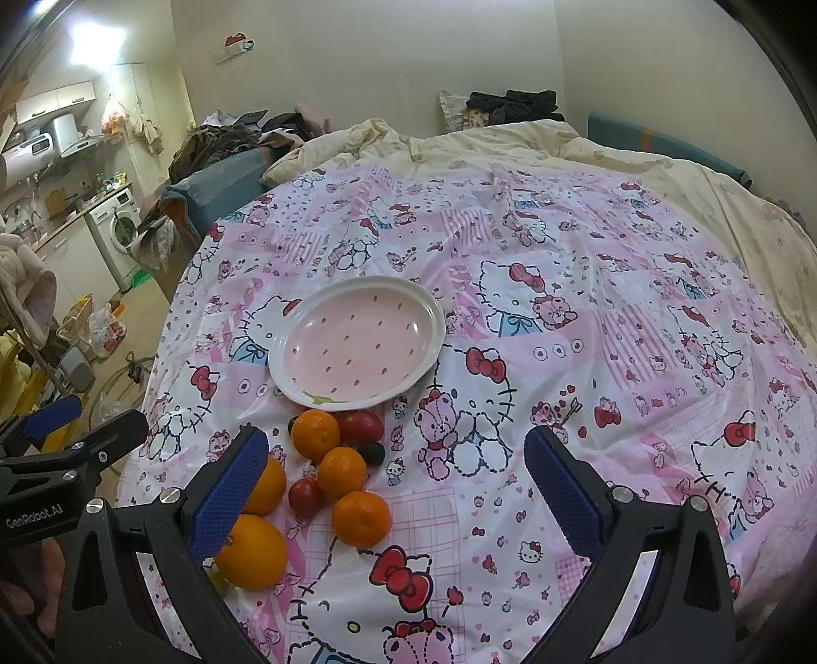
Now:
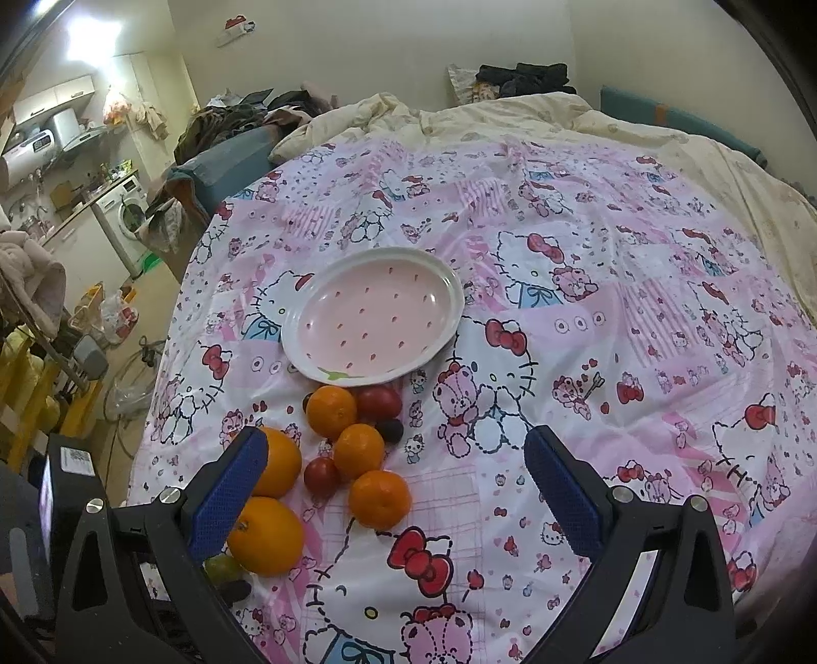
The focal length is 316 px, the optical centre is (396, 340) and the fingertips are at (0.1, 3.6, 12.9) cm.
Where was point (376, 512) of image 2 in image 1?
[358, 531]
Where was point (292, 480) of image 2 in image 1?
[277, 499]
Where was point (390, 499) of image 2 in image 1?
[371, 518]
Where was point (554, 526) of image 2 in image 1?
[531, 545]
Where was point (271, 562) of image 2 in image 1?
[256, 577]
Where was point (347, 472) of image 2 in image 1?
[331, 493]
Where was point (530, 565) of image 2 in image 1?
[509, 582]
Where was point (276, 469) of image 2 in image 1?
[264, 485]
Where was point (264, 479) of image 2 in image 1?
[255, 492]
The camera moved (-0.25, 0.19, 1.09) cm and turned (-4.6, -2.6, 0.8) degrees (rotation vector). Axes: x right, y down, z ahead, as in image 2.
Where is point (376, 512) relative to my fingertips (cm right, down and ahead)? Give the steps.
In image 1: (358, 531)
Lens distortion: too large to triangulate
Estimated depth ≈ 18.6 cm
Right of the camera ≈ -1.3 cm
Down from the camera ≈ 11.4 cm
From the fingertips = (right, down, depth) - fingertips = (-1.3, 11.4, 18.6) - (0.1, 3.6, 12.9) = (-1.4, 7.8, 5.7) cm
Between the fingers? no
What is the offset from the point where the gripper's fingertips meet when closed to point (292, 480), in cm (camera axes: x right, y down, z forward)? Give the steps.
In image 1: (277, 499)
Lens distortion: too large to triangulate
Estimated depth ≈ 22.1 cm
Right of the camera ≈ -8.1 cm
Down from the camera ≈ 11.0 cm
From the fingertips = (right, down, depth) - fingertips = (-8.1, 11.0, 22.1) - (0.1, 3.6, 12.9) = (-8.2, 7.4, 9.2) cm
Between the fingers? no
